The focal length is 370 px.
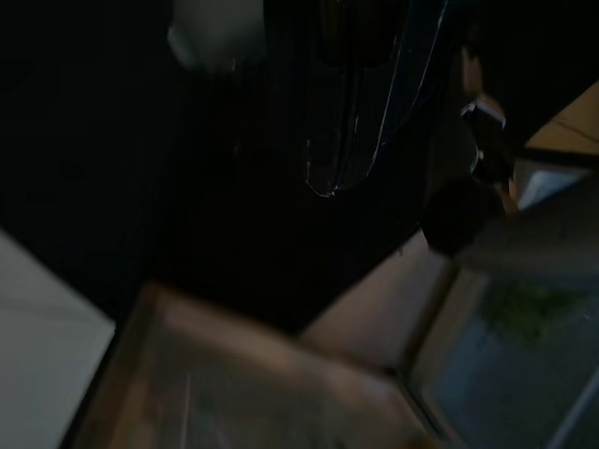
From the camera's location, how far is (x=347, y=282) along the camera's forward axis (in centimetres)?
64.4

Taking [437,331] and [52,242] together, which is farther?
[437,331]

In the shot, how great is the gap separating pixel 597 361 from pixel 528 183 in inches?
11.96

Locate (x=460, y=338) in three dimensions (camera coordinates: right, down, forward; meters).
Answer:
(0.298, 0.207, 0.690)

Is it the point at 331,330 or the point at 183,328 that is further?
the point at 331,330

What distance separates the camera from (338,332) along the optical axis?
689 millimetres

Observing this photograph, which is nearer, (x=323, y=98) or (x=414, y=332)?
(x=323, y=98)

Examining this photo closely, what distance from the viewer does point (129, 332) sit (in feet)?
1.355

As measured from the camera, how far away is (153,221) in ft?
1.687

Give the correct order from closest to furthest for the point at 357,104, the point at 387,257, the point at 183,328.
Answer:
1. the point at 357,104
2. the point at 183,328
3. the point at 387,257

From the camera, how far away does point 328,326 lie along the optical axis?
676 mm

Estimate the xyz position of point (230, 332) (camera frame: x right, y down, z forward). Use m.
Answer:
(-0.103, 0.148, 0.524)

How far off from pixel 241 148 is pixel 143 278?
0.241 meters

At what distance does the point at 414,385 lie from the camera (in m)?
0.730

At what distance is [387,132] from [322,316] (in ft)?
1.996

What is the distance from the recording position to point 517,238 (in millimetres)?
371

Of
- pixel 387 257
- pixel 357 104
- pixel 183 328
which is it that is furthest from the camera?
pixel 387 257

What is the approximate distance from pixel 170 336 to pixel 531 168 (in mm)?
643

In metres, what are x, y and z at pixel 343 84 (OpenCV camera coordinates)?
(0.008, -0.027, 0.069)

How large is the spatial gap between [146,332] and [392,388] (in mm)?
477

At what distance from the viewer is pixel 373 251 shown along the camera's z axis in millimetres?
632

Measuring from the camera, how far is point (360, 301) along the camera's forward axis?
0.679 meters
